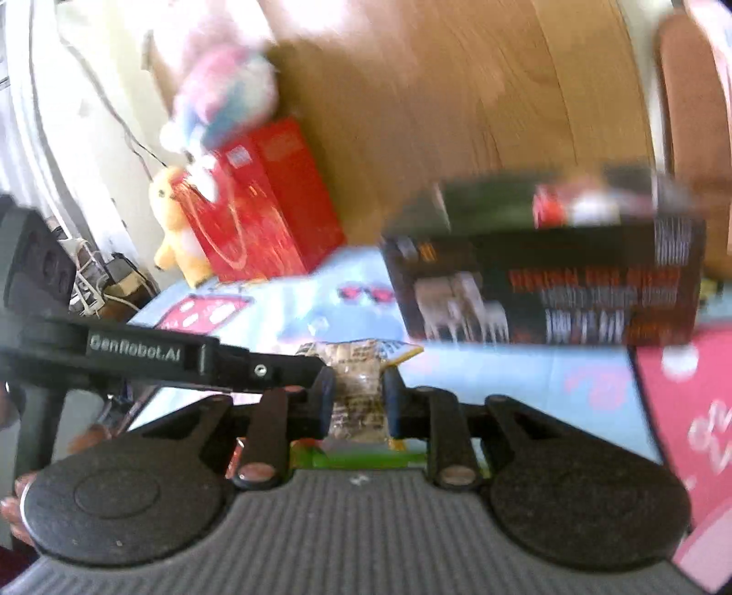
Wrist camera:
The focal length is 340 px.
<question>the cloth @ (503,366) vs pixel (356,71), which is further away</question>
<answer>Pixel (356,71).</answer>
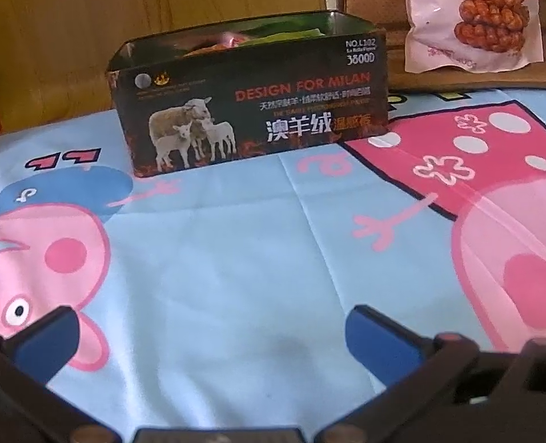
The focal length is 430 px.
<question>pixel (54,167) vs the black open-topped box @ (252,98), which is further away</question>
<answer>Pixel (54,167).</answer>
